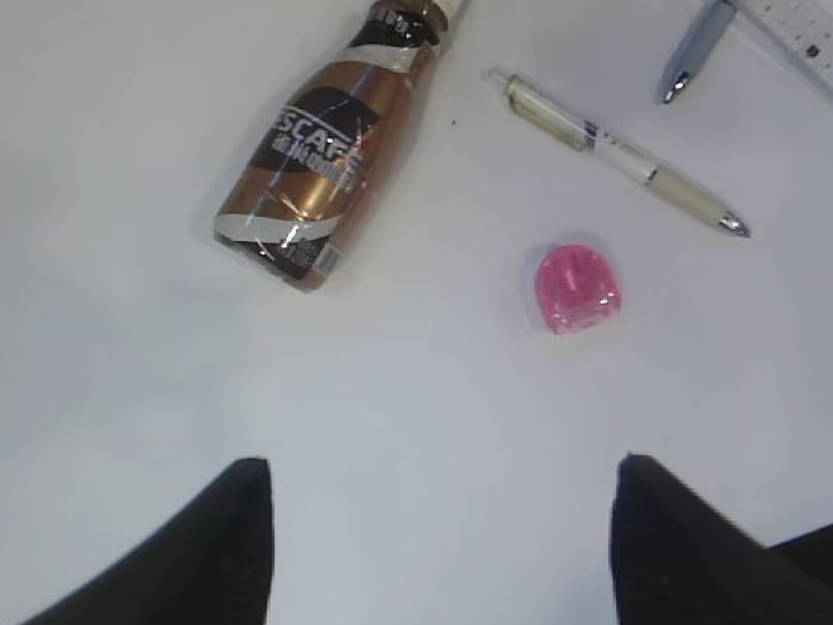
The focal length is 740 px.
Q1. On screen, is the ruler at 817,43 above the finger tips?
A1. yes

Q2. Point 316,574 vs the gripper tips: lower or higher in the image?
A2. lower

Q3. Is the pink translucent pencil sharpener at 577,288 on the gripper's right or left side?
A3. right

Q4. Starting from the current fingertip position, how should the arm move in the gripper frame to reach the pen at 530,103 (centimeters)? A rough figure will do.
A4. right 5 cm, up 4 cm, forward 28 cm

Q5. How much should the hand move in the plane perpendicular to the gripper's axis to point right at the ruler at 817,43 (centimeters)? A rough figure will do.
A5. right 18 cm, up 6 cm

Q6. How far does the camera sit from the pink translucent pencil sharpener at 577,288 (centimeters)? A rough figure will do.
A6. around 36 cm

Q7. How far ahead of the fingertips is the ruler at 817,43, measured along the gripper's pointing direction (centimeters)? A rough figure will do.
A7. around 29 cm

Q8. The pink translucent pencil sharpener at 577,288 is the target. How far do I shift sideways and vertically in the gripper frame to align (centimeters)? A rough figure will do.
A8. right 7 cm, down 4 cm

